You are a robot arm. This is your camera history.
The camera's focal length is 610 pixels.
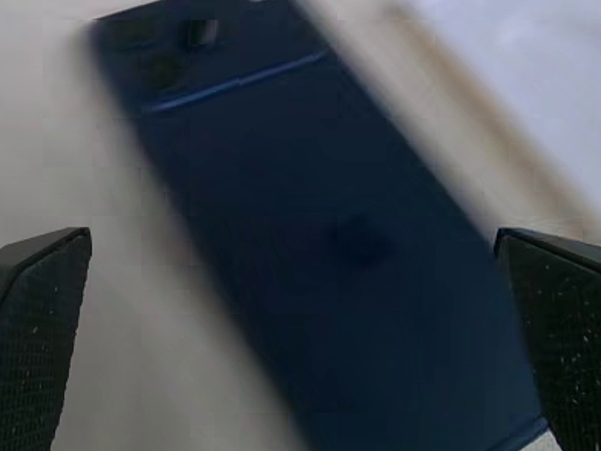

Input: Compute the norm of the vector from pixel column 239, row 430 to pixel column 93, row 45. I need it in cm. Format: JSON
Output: {"answer_cm": 12.3}
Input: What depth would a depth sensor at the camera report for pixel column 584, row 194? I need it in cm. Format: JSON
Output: {"answer_cm": 17.7}
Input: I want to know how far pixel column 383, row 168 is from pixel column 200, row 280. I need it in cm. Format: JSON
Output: {"answer_cm": 6.1}
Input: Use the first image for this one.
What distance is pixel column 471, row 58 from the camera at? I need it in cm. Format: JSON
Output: {"answer_cm": 19.8}
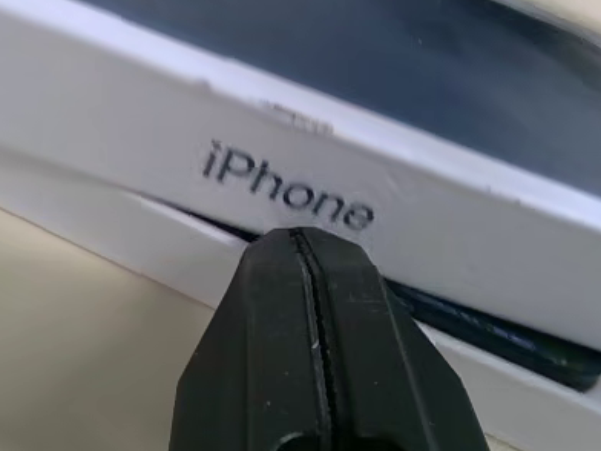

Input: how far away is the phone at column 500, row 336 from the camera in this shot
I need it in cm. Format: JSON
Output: {"answer_cm": 11.3}
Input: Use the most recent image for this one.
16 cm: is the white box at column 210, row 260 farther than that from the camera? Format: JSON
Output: {"answer": false}
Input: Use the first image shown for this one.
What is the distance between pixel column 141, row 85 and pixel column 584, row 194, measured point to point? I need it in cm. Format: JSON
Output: {"answer_cm": 13.0}
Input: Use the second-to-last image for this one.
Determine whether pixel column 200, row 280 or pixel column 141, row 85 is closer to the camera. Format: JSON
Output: {"answer": "pixel column 200, row 280"}
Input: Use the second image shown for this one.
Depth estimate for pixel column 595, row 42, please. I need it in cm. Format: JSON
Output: {"answer_cm": 17.0}
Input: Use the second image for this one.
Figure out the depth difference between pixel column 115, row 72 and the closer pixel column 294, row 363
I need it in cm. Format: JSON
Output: {"answer_cm": 2.4}
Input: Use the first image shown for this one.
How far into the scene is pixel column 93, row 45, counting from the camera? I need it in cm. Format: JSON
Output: {"answer_cm": 17.9}
